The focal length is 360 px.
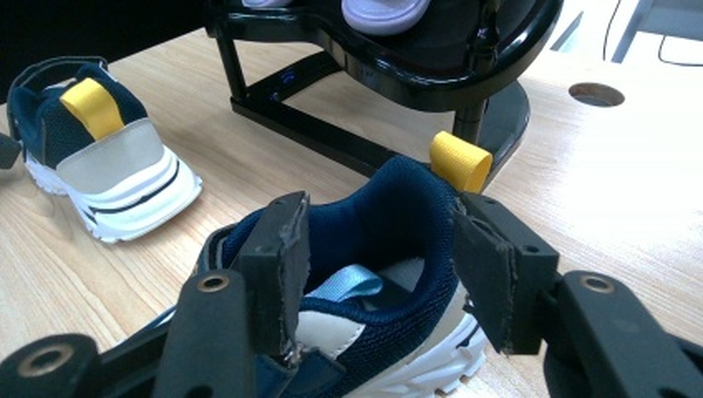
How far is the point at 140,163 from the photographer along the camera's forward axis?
0.817 feet

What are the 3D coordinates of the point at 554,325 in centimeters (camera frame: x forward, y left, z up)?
(6.8, -3.9, -2.4)

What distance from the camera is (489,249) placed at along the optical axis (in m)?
0.079

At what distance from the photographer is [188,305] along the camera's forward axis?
6.2 centimetres

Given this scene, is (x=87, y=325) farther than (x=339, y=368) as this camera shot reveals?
Yes

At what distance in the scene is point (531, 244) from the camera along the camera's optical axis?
73 mm

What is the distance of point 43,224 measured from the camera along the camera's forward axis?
27.6 cm

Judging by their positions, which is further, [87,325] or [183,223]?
[183,223]

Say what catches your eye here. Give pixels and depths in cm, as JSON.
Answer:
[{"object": "black shoe rack", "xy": [398, 70], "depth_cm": 20.0}]

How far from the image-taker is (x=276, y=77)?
1.312ft

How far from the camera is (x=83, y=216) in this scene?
258 mm

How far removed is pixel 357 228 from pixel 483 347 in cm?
8.6

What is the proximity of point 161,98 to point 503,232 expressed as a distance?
43.2 cm

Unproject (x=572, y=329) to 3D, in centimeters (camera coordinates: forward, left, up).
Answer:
(6.0, -3.7, -2.2)

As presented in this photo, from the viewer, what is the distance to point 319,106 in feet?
1.225

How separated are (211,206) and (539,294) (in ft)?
0.836

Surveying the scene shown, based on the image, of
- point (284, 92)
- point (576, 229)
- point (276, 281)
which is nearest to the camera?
point (276, 281)

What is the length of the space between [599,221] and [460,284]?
0.166 meters
